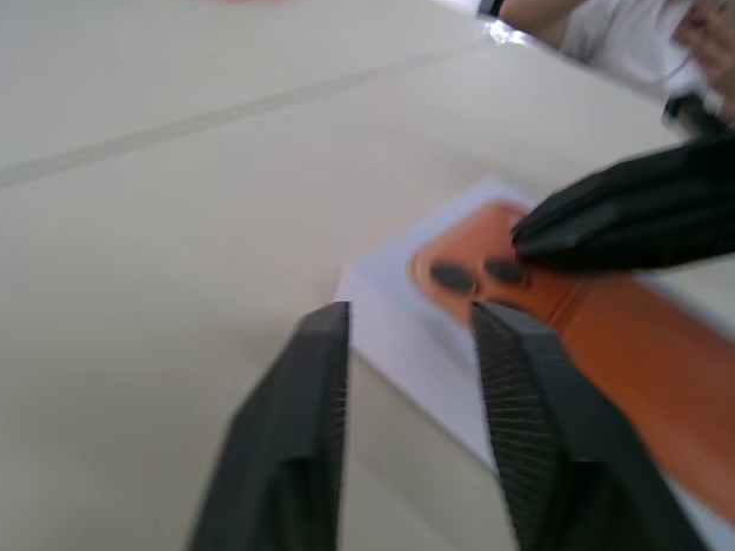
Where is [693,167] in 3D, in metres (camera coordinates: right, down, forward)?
(0.094, -0.031, 0.132)

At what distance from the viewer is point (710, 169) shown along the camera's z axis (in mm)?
132

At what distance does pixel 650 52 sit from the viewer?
2.663ft

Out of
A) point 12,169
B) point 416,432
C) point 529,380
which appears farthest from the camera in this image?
point 12,169

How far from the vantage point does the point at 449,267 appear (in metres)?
0.141

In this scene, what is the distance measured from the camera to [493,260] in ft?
0.489

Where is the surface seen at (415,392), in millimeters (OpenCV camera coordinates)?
(14, 34, 134)

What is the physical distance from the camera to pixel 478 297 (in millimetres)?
134

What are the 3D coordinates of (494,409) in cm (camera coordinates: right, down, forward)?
(2.4, 2.5, 8.6)

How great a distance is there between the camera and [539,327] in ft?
0.268

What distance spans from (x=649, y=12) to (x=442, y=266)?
93.9cm

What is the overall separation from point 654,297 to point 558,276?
4.0 cm

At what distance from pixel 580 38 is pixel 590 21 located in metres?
0.031

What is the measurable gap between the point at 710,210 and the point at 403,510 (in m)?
0.119

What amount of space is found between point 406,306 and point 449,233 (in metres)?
0.039

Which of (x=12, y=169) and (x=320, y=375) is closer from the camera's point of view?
(x=320, y=375)

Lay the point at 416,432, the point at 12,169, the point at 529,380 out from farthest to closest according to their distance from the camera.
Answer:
the point at 12,169
the point at 416,432
the point at 529,380

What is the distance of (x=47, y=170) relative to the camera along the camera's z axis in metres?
0.171

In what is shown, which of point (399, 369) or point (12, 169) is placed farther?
point (12, 169)

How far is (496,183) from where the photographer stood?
18.8 cm

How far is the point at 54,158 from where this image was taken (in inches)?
6.98

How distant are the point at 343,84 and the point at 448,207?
0.537 feet
